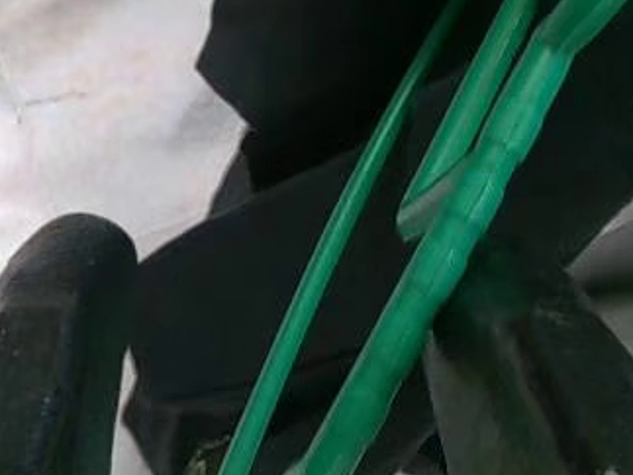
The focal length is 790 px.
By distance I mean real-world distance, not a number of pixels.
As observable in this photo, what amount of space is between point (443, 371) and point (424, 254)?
1.3 cm

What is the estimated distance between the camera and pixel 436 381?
0.290 ft

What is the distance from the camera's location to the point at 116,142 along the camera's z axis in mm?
855

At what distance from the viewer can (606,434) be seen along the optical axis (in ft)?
0.211

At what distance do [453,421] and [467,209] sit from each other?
0.022 metres

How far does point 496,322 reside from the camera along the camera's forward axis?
77 millimetres

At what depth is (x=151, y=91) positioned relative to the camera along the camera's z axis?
2.915 ft

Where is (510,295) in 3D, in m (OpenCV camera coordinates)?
(0.018, 0.006, 0.079)

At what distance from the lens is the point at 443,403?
0.087 metres

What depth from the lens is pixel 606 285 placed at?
0.397 metres

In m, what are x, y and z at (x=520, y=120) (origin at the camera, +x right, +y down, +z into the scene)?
(0.022, -0.012, 0.088)

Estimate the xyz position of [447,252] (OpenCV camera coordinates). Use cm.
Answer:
(1.4, 0.2, 8.5)

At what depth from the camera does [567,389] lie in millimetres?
68

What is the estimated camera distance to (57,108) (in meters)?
0.852

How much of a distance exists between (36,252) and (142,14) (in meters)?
0.891
